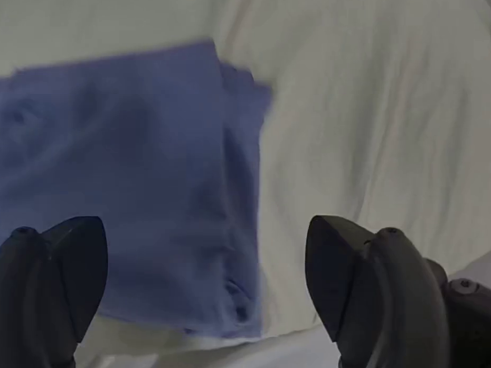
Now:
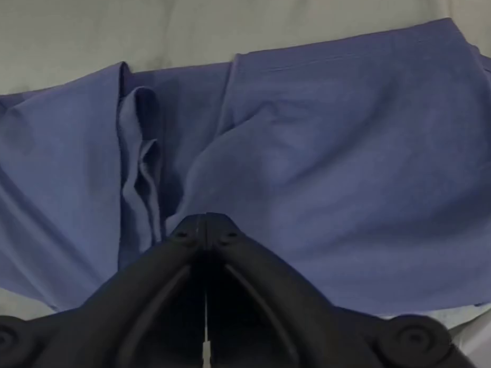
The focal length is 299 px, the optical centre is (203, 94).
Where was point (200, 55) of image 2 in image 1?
[2, 64]
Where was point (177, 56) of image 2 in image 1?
out of view
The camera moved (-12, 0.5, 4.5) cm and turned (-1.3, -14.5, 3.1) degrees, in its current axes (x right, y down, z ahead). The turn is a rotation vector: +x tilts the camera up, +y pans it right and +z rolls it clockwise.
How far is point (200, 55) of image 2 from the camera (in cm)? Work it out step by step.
In image 1: (2, 64)
Lens distortion: too large to triangulate
Depth by eye ≈ 23.1 cm
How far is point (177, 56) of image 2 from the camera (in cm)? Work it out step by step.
In image 1: out of view, so can't triangulate
Depth by eye ≈ 23.7 cm
